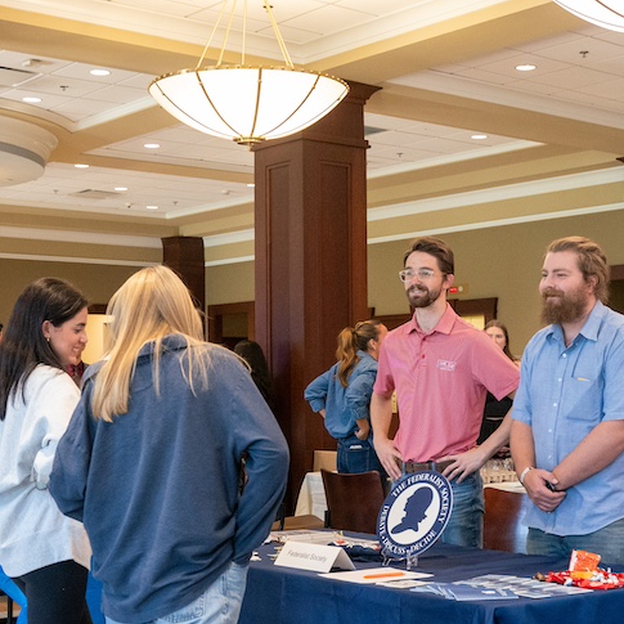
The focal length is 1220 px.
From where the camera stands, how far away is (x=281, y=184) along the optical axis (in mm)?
9342

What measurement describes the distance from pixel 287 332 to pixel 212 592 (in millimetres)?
6464

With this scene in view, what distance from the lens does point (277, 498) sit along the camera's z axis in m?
2.78

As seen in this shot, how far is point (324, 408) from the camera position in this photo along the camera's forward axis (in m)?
7.74

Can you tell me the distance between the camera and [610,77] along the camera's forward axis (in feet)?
31.0

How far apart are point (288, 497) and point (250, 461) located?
6.61 meters

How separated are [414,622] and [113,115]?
8.04m

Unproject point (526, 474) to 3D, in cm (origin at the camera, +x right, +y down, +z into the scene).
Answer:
(67, 51, 379)

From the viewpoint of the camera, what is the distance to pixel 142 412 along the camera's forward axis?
109 inches

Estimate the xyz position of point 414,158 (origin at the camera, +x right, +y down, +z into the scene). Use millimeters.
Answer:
(1103, -1640, 13088)

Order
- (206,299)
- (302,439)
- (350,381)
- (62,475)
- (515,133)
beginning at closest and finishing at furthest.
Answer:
(62,475) < (350,381) < (302,439) < (515,133) < (206,299)

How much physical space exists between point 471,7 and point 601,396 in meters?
4.50

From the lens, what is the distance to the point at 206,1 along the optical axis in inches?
303

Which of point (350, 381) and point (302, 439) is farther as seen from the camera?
point (302, 439)

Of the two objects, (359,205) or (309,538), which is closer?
(309,538)

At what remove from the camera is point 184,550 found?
2711mm

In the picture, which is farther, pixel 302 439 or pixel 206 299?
pixel 206 299

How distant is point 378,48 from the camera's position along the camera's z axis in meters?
8.29

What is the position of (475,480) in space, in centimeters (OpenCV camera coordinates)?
(58, 60, 435)

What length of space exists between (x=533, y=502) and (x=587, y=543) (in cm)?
21

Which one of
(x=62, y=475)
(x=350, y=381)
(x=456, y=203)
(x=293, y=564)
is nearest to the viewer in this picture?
(x=62, y=475)

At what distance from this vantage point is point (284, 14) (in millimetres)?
8004

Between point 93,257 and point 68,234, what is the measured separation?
1.72 ft
